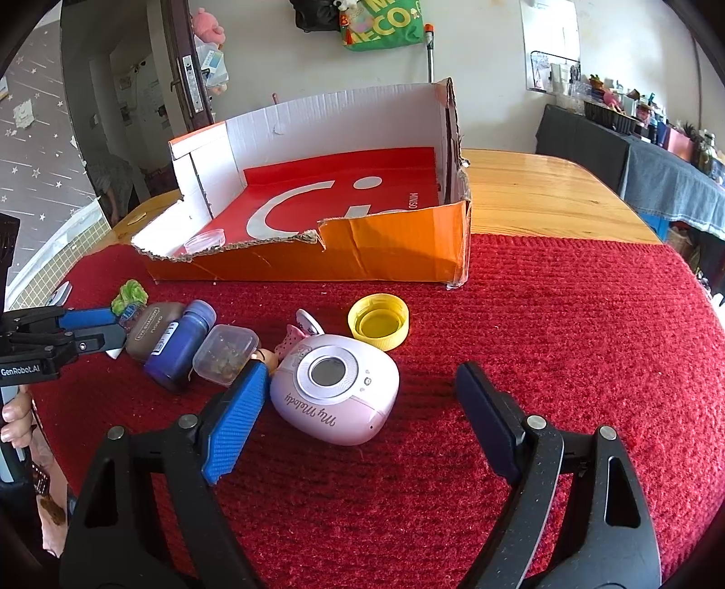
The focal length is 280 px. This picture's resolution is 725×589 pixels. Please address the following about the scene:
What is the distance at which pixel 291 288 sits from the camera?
0.599 ft

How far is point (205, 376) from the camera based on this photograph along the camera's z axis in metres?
0.126

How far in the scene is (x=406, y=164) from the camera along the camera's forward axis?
1.001 feet

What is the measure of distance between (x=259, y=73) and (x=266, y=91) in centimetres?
11.6

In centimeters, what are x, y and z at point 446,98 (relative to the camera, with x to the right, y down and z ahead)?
(6.1, -13.5, 15.9)

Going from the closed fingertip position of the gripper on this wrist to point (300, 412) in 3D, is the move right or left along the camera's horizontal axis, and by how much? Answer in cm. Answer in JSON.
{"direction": "left", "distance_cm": 2.4}

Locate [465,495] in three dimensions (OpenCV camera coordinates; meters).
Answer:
(0.040, 0.078, 0.079)

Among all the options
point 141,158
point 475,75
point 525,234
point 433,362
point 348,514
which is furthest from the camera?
point 141,158

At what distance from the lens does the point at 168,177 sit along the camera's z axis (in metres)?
3.351

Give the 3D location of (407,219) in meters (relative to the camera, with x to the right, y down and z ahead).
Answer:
(0.022, -0.032, 0.127)

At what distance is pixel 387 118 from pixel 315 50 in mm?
1140

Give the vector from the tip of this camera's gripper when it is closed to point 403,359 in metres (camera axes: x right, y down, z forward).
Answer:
(0.020, -0.002, 0.002)

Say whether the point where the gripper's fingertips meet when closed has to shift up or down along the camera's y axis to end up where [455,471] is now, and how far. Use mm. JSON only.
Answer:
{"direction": "down", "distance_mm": 35}

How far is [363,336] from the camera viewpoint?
13.1 cm

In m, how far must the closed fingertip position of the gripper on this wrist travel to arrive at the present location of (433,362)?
0.034

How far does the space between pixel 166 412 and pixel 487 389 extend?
16.2 centimetres

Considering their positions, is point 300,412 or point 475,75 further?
point 475,75

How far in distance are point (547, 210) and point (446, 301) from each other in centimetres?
17.7

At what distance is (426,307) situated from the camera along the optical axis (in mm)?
154

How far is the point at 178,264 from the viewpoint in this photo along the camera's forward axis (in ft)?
0.609

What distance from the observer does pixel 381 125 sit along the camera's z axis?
11.14 inches

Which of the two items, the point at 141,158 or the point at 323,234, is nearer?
the point at 323,234

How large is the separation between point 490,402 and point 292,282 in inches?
5.73

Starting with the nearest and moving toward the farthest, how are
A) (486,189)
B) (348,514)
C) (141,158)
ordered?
(348,514) < (486,189) < (141,158)

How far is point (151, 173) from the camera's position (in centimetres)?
348.3

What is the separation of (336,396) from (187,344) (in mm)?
94

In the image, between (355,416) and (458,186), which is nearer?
(355,416)
